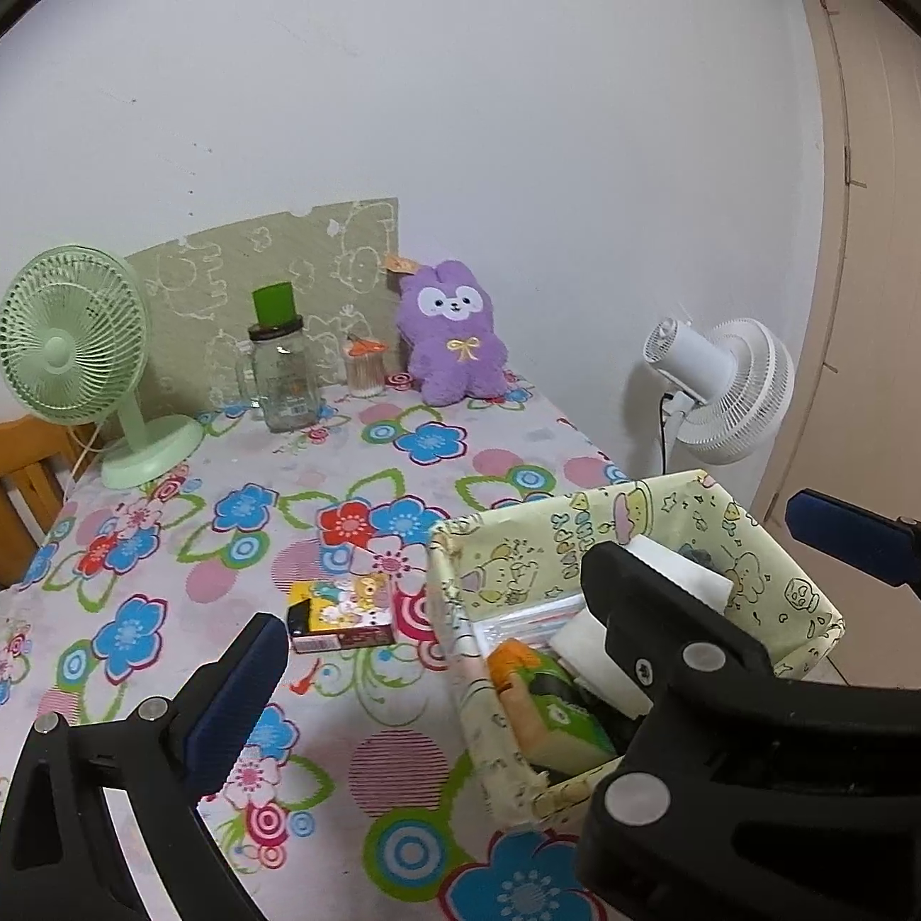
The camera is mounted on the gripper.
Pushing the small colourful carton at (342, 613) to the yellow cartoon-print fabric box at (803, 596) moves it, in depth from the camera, closer
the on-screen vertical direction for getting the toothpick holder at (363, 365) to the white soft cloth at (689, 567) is down
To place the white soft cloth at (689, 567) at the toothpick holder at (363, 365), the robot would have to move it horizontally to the left in the image.
